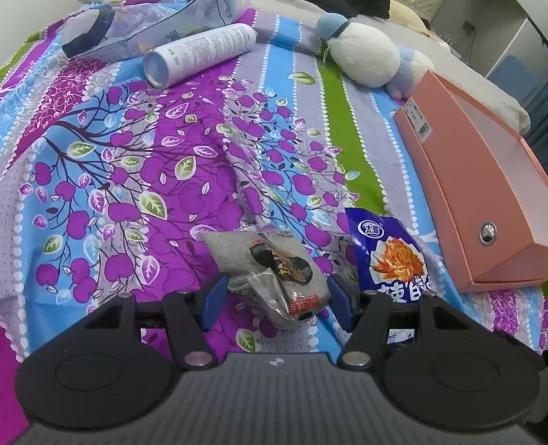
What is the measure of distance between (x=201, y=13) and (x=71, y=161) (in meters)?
0.271

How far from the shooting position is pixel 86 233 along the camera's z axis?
173mm

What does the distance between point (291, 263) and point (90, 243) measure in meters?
0.153

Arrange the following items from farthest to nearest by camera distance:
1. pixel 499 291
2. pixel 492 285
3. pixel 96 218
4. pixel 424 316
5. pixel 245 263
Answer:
pixel 499 291
pixel 492 285
pixel 96 218
pixel 245 263
pixel 424 316

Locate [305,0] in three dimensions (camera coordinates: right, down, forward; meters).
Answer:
(0.082, -0.590, 0.527)

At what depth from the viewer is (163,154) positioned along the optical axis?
0.228 m

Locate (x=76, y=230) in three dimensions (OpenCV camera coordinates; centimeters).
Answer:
(-15.7, 0.8, 17.0)

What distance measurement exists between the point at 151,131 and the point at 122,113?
0.053m

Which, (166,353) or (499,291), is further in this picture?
(499,291)

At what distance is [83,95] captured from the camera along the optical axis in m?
0.233

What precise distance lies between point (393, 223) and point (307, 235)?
81mm

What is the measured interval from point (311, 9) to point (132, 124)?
553 mm

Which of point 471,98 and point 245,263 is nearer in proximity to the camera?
point 245,263

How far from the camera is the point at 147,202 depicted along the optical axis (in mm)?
210

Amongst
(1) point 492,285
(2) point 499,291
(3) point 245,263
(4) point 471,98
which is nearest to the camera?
(3) point 245,263

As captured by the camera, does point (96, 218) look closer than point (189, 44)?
Yes

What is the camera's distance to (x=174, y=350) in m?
0.063

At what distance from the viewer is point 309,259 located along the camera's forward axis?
162 mm

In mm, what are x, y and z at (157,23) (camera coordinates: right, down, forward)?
(-156, -262, 256)

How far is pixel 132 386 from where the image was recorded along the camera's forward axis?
0.045 m

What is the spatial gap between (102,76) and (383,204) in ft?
1.235

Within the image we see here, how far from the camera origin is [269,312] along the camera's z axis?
0.444 ft

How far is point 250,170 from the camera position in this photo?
23.8 cm
